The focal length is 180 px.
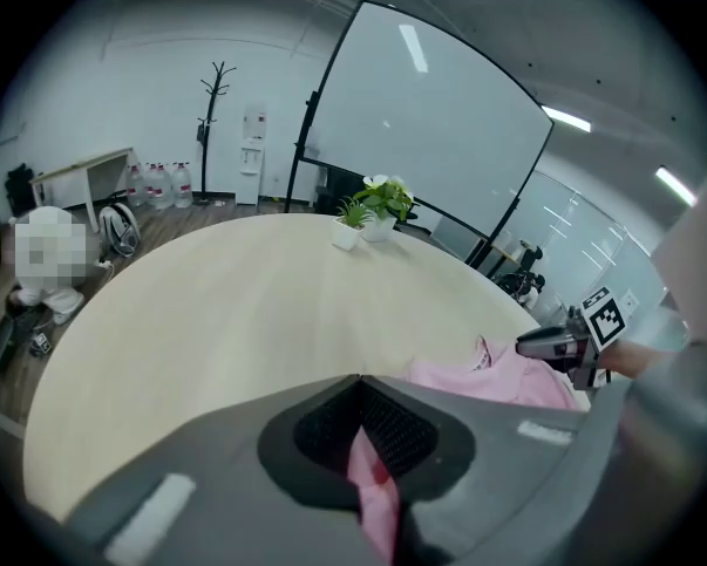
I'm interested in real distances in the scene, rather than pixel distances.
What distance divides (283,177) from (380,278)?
8.624ft

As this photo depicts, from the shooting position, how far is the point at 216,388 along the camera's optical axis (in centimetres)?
9.6

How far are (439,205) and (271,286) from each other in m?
0.970

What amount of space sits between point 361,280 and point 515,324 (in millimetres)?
421

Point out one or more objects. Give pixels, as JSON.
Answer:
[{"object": "pink cloth", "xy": [362, 437]}]

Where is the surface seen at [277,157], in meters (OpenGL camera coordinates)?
(-1.013, 1.671, -1.986)

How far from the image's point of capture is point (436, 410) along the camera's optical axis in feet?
0.205

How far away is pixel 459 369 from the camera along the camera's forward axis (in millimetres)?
174

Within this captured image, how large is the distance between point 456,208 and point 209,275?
109.1cm

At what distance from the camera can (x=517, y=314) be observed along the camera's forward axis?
1.325 ft

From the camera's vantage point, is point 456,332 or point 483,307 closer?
point 456,332

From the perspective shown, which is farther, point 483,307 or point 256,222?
point 483,307

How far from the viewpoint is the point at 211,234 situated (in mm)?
230

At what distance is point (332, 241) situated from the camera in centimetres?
32.4

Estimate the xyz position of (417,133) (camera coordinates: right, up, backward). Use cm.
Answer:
(29.2, 69.9, -65.4)

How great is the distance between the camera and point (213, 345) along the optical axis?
11.9 centimetres

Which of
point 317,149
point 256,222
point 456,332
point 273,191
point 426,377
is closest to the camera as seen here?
point 426,377

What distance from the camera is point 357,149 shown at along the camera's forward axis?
28.21 inches
